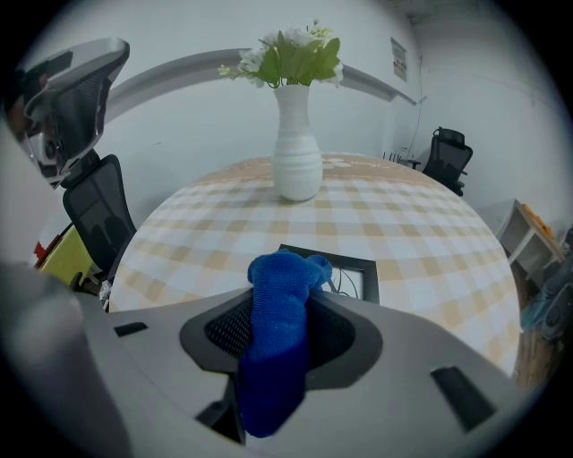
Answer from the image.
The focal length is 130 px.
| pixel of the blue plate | not found |
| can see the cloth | yes |
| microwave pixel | no microwave in view |
